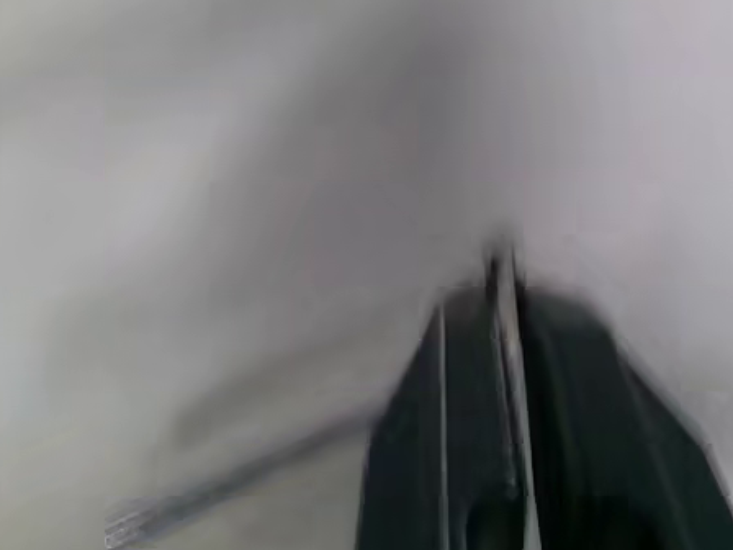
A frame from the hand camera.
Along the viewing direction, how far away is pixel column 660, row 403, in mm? 65 millimetres
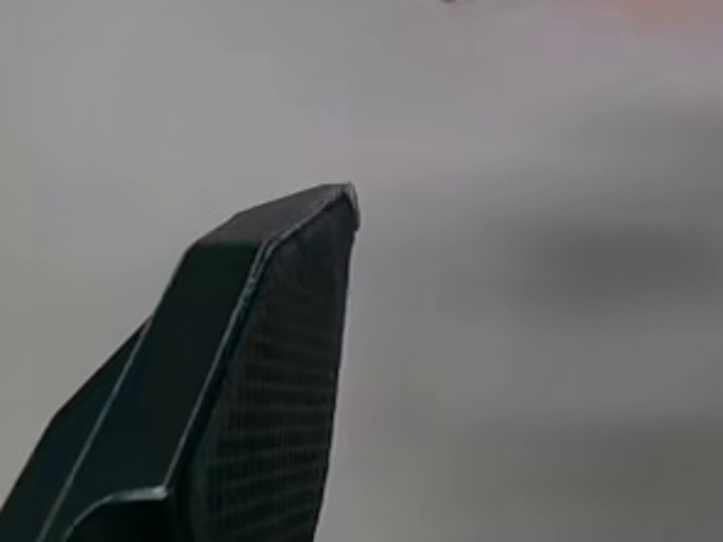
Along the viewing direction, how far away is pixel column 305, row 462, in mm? 82 millimetres
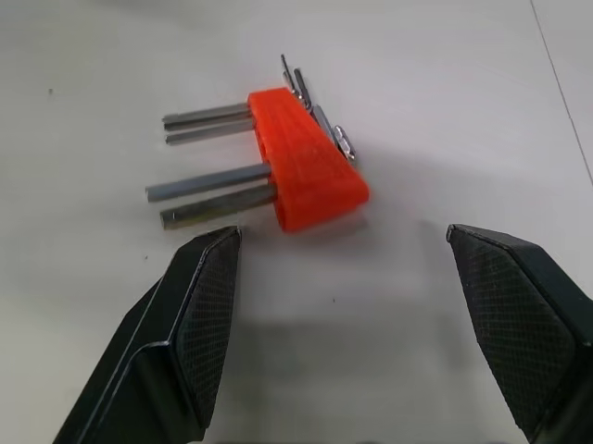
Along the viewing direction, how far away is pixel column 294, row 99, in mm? 113 millimetres
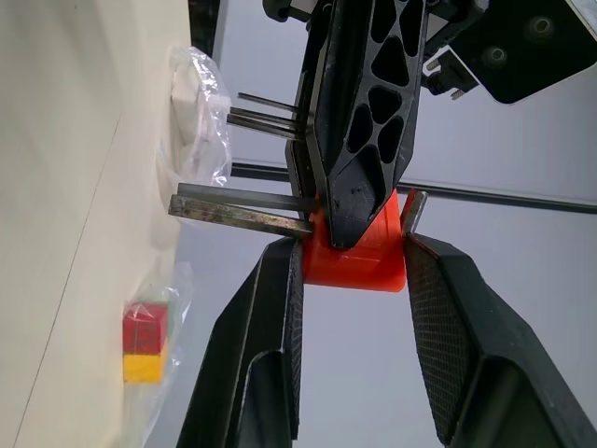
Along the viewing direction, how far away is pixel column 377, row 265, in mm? 93 millimetres
